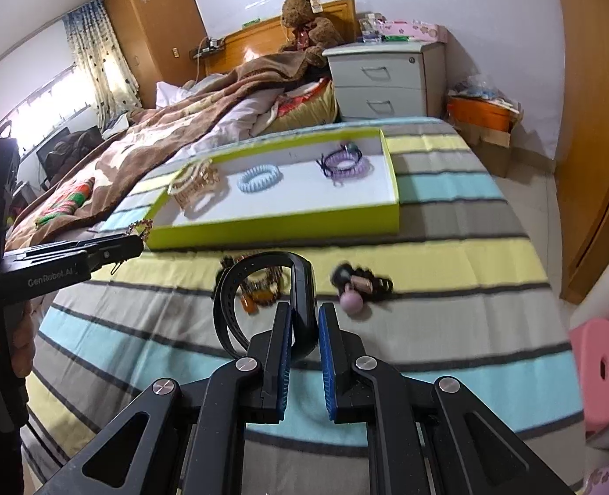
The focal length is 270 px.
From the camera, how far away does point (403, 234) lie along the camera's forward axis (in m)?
0.215

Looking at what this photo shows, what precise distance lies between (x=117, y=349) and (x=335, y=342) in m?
0.219

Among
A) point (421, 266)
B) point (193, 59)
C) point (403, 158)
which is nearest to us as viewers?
point (421, 266)

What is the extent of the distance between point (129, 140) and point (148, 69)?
1.027 meters

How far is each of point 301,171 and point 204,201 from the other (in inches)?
5.07

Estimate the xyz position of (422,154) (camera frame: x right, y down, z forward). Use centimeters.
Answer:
(14.5, -11.3, 29.6)

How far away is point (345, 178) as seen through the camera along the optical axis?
28.8 centimetres

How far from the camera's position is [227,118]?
0.760 metres

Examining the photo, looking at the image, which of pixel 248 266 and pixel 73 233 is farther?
pixel 73 233

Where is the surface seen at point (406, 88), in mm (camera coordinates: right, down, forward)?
(366, -570, 800)

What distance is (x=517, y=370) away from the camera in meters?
0.114

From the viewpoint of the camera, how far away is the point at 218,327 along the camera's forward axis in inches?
5.30

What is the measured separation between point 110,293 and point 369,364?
29.9cm

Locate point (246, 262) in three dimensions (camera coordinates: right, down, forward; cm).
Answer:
(-3.3, 0.9, 15.0)

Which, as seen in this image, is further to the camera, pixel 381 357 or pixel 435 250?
pixel 435 250

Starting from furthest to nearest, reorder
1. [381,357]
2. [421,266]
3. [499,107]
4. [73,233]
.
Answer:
[499,107] → [73,233] → [421,266] → [381,357]

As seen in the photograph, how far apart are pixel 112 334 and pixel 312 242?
0.217m

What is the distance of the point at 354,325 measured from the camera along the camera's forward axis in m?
0.170

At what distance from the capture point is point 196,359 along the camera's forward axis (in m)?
0.176

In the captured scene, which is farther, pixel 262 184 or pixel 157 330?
pixel 262 184

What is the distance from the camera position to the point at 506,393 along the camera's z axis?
0.107 metres

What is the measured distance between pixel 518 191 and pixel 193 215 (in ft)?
4.016

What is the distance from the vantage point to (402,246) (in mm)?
206
